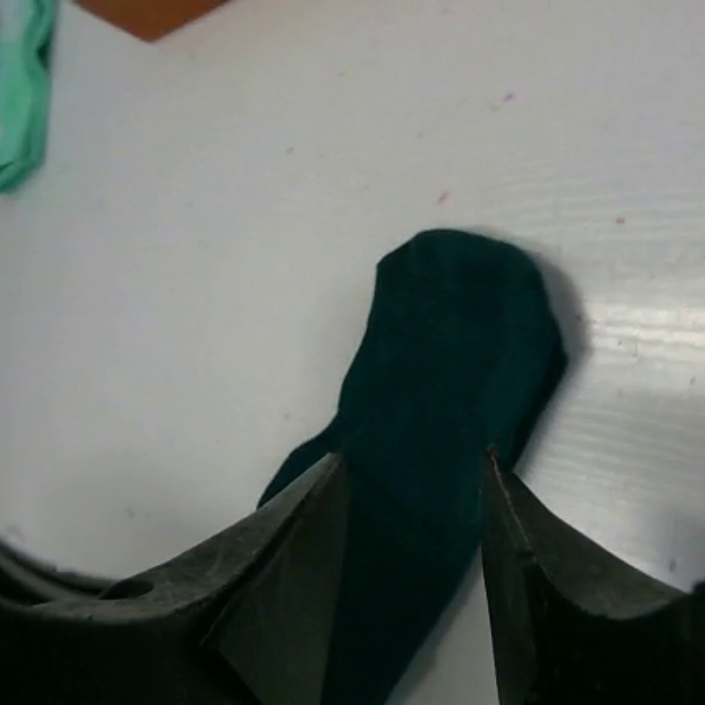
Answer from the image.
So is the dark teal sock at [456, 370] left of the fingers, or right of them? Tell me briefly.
Relative to the end effector, the dark teal sock at [456, 370] falls on the right.
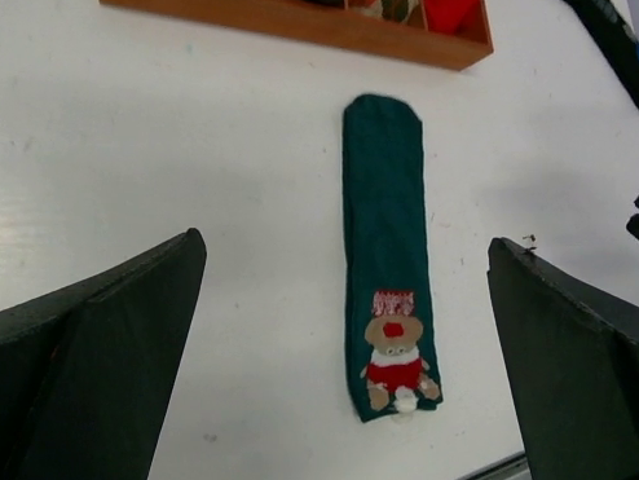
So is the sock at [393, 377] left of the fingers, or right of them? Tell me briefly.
Relative to the end effector, the sock at [393, 377] falls on the right.
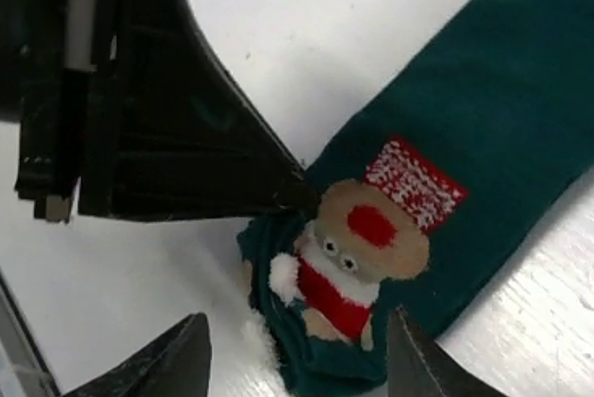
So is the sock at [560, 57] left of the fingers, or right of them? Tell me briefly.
Relative to the end effector, the sock at [560, 57] falls on the right.
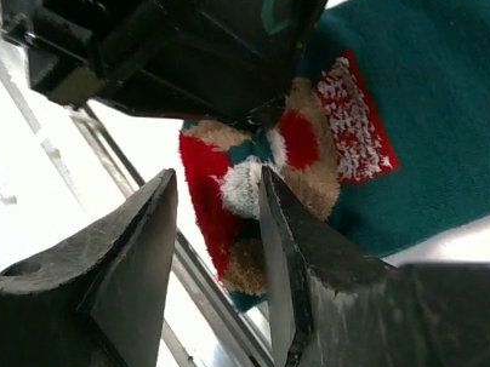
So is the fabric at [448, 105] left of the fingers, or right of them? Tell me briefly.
Relative to the end effector, the fabric at [448, 105] falls on the right.
